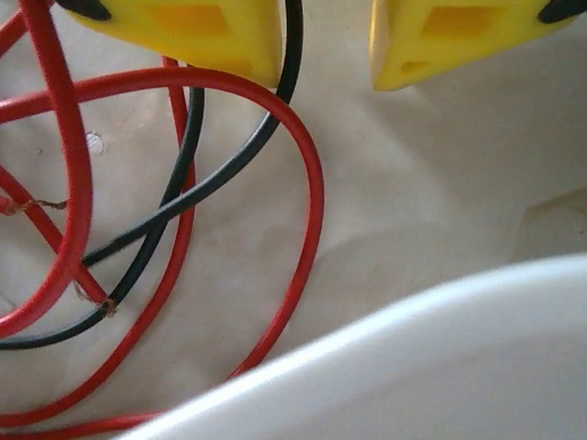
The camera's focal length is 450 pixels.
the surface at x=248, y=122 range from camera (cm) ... 10.5
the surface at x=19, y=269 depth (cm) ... 12.4
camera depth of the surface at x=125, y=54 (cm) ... 11.3
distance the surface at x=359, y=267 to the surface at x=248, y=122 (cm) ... 4.2
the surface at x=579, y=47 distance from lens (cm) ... 8.5
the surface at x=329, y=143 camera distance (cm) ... 9.9
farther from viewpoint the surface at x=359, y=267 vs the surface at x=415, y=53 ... surface at x=359, y=267
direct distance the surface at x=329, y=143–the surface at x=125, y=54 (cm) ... 5.6
